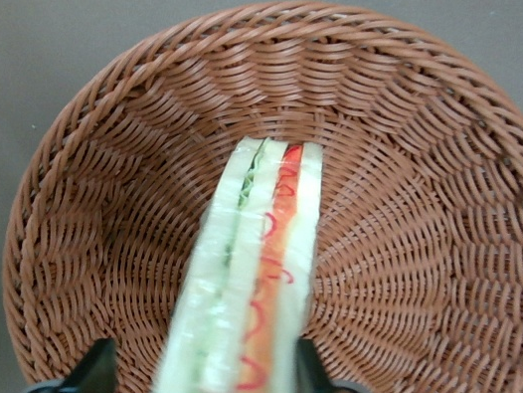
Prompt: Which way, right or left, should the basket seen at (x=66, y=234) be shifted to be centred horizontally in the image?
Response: right

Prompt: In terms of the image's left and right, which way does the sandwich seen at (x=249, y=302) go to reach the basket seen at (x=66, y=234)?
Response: left

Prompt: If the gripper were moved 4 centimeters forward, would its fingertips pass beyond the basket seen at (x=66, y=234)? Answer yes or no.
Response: no

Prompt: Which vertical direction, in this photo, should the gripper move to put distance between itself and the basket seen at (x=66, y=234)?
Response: down

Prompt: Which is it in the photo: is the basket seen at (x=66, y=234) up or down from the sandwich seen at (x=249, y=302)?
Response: up

